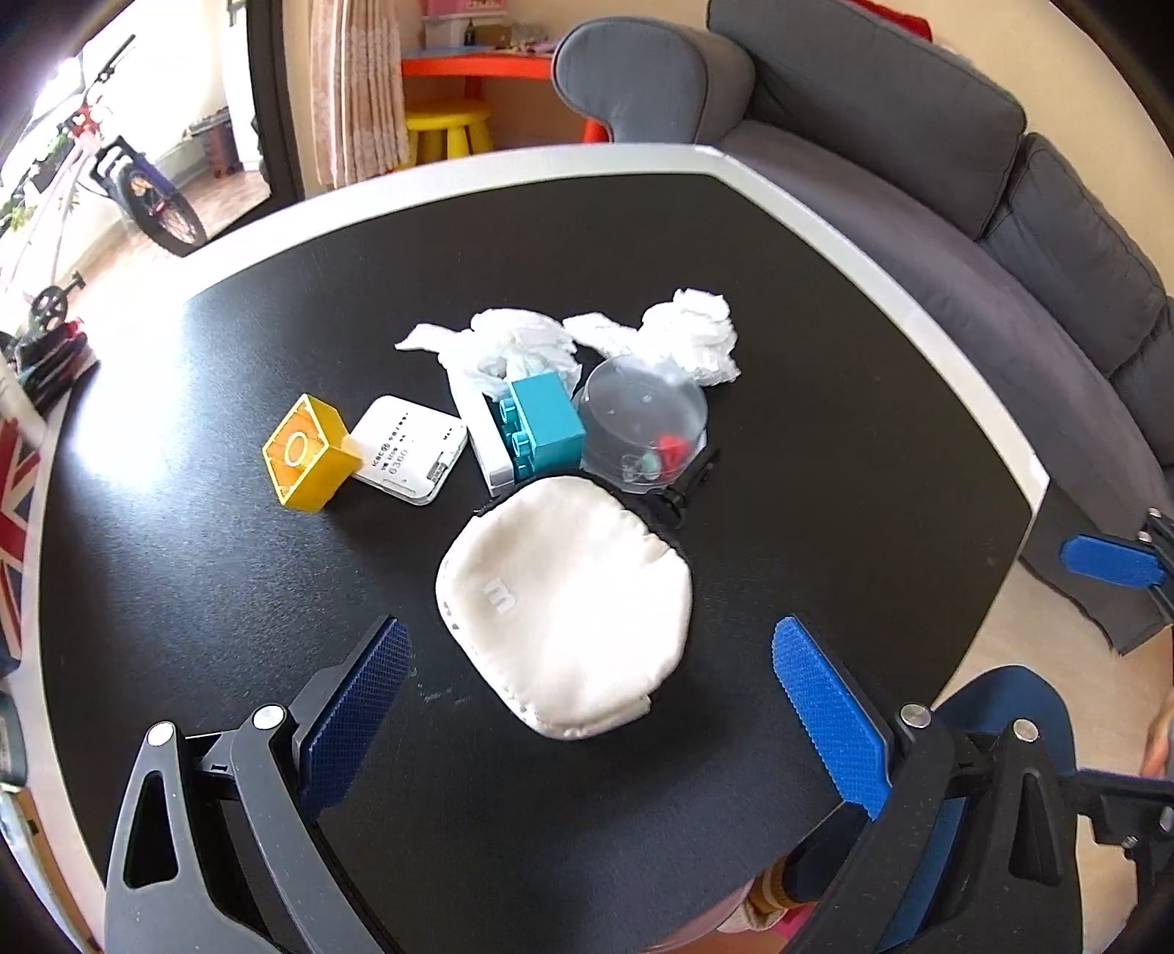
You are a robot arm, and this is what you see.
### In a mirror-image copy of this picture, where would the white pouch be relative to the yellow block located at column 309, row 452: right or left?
Left.

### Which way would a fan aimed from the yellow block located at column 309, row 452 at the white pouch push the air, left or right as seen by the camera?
Right.

